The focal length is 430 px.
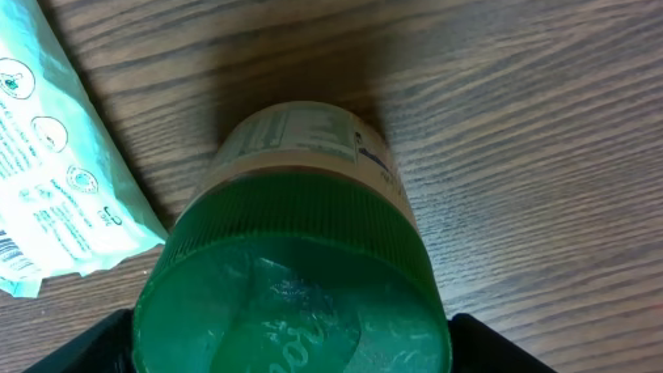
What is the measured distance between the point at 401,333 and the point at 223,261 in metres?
0.037

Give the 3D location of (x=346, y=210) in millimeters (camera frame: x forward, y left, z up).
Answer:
(82, -3, -4)

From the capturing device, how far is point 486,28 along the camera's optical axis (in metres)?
0.137

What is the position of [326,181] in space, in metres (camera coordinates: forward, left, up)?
(0.089, 0.001, 0.001)

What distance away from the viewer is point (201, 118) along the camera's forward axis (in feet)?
0.488

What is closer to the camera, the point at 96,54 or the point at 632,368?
the point at 96,54

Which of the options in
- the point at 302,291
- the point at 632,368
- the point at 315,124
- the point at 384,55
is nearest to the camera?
the point at 302,291

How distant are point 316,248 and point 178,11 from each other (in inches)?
3.96

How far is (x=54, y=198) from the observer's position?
14.0 centimetres

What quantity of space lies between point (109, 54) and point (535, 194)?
0.529 ft

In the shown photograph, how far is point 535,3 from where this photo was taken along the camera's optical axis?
134 mm

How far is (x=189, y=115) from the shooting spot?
0.148 metres

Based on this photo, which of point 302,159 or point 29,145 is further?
point 29,145

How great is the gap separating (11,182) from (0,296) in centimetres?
8.5

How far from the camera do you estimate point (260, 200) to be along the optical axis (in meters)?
0.081

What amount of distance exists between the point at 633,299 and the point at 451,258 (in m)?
0.080

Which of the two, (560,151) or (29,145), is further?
(560,151)

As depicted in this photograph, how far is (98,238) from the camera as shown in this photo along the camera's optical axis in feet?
0.496

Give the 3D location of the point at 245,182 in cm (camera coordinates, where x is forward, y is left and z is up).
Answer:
(8.7, 1.8, 0.1)

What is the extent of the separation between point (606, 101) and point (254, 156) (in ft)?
0.403

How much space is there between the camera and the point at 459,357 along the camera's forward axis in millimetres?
89

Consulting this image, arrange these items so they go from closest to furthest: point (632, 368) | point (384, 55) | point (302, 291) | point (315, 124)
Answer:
point (302, 291), point (315, 124), point (384, 55), point (632, 368)

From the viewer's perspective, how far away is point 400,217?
0.308 feet
